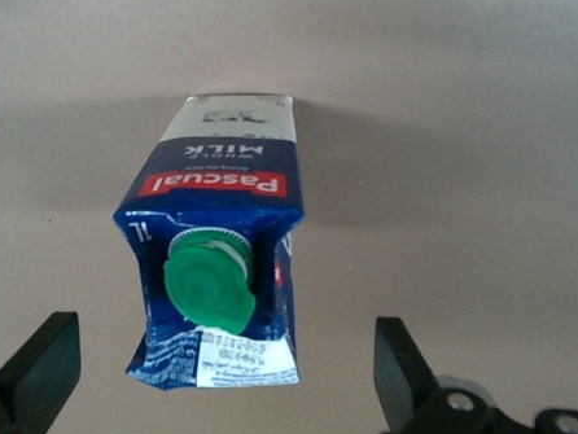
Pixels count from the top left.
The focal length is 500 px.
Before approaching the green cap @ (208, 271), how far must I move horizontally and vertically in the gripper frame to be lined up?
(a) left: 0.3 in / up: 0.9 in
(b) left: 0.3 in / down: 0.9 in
a
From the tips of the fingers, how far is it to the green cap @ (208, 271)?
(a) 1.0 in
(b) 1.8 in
a
